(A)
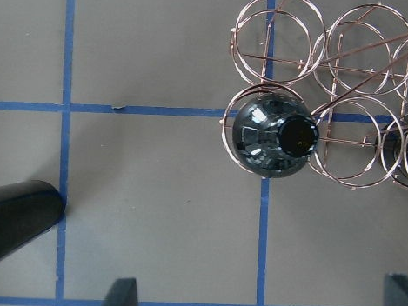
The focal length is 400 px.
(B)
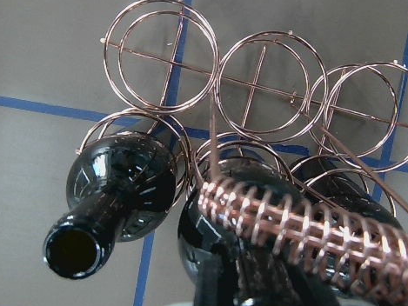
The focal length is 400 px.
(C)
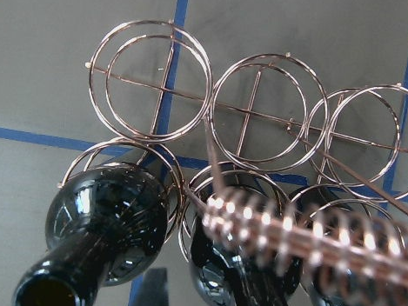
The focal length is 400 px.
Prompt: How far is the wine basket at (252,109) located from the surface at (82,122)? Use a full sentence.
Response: The real-world distance between the wine basket at (252,109) and the surface at (82,122) is approximately 16.6 cm.

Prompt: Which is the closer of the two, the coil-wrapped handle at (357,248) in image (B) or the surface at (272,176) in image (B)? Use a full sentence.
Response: Measured from the camera, the closer of the coil-wrapped handle at (357,248) in image (B) and the surface at (272,176) in image (B) is the coil-wrapped handle at (357,248) in image (B).

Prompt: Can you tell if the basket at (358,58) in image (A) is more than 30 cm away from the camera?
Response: yes

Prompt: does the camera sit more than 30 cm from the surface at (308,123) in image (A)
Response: no

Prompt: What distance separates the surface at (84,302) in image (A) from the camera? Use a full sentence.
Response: Looking through the camera, the surface at (84,302) in image (A) is about 50.6 cm away.

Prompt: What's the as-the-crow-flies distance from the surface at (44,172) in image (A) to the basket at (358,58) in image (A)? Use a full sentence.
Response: In the real scene, the surface at (44,172) in image (A) and the basket at (358,58) in image (A) are separated by 40.2 cm, point to point.

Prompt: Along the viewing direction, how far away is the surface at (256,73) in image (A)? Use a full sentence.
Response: The surface at (256,73) in image (A) lies at roughly 47.1 cm from the camera.

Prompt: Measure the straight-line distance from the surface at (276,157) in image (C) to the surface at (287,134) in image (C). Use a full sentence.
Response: Measured in 3D, the distance from the surface at (276,157) in image (C) to the surface at (287,134) in image (C) is 2.6 cm.

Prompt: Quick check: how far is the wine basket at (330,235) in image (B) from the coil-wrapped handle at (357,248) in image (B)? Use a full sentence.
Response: The vector from the wine basket at (330,235) in image (B) to the coil-wrapped handle at (357,248) in image (B) has a length of 0.8 cm.

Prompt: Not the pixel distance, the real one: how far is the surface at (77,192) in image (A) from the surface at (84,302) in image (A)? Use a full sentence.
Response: The surface at (84,302) in image (A) lies at a distance from the surface at (77,192) in image (A) of about 13.4 cm.

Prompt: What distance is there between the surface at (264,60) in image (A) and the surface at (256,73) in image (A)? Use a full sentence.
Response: The 3D distance between the surface at (264,60) in image (A) and the surface at (256,73) in image (A) comes to 1.9 cm.

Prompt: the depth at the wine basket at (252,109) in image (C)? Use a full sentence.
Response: From where the picture was taken, the wine basket at (252,109) in image (C) is about 39.4 cm away.

